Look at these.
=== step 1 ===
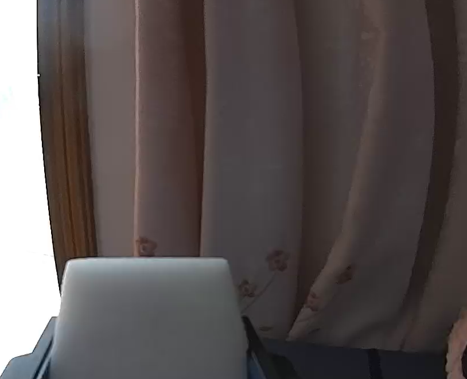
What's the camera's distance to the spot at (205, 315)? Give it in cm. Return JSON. {"answer_cm": 9.9}
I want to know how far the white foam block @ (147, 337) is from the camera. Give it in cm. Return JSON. {"answer_cm": 9.0}
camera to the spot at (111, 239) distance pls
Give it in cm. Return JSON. {"answer_cm": 33.5}
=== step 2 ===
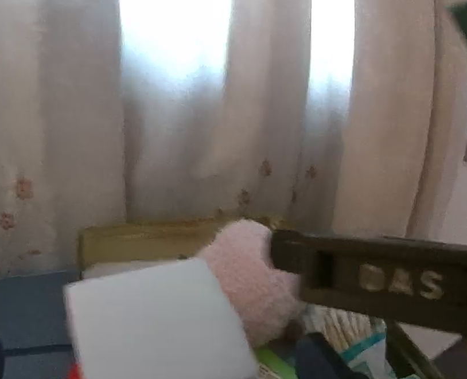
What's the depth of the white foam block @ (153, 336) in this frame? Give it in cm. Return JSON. {"answer_cm": 10.5}
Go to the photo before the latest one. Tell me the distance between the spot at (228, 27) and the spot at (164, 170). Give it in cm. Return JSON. {"answer_cm": 11.1}
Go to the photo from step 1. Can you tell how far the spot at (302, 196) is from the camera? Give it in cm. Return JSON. {"answer_cm": 26.3}
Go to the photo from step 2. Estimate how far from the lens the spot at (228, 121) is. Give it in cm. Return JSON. {"answer_cm": 33.2}
